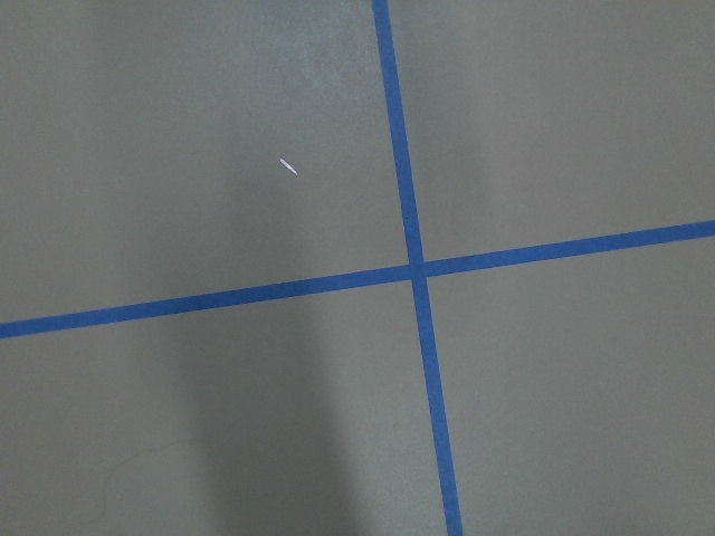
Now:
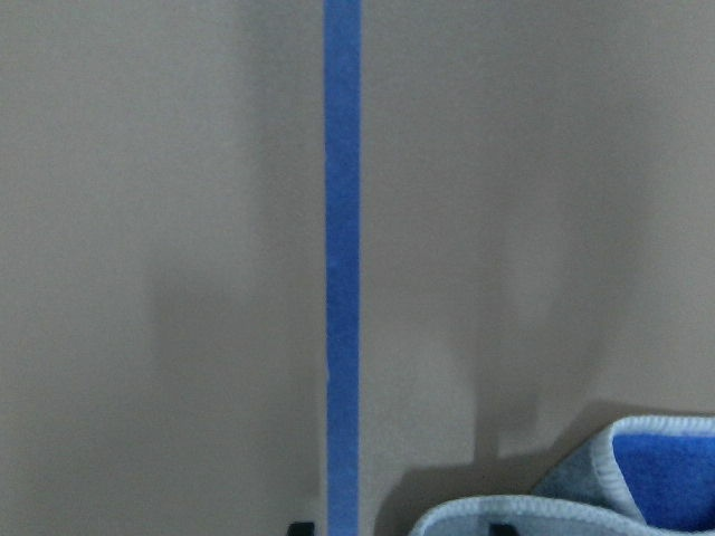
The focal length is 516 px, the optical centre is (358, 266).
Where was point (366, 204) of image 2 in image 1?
[457, 480]
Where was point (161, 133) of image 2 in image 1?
[364, 461]
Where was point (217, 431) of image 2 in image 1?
out of view
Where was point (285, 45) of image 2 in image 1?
[412, 418]
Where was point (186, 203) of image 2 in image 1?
[377, 490]
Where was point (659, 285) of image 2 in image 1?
[600, 498]
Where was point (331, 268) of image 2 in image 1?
[445, 511]
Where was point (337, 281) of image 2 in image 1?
[449, 517]
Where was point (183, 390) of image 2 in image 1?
out of view
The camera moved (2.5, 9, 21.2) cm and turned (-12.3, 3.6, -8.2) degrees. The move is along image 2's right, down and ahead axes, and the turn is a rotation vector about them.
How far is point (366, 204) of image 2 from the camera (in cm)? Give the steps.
In image 1: (457, 480)
Lens distortion: small
Without the rotation = (457, 480) rotated by (12.3, -3.6, 8.2) degrees = (397, 367)
Shift in y = 367 - 204 = 163 px
Pixels from centre = 367 - 266 = 101 px
Depth = (focal length * move down - pixels from centre * move ahead) / shift = (516 * 9 - 101 * 21.2) / 163 = (4644 - 2141.2) / 163 = 2502.8 / 163 = 15.4 cm
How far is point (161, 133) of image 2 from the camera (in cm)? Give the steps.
In image 1: (364, 461)
Lens distortion: small
Without the rotation = (364, 461) rotated by (12.3, -3.6, 8.2) degrees = (313, 340)
Shift in y = 340 - 133 = 207 px
Pixels from centre = 340 - 266 = 74 px
Depth = (focal length * move down - pixels from centre * move ahead) / shift = (516 * 9 - 74 * 21.2) / 207 = (4644 - 1568.8) / 207 = 3075.2 / 207 = 14.9 cm
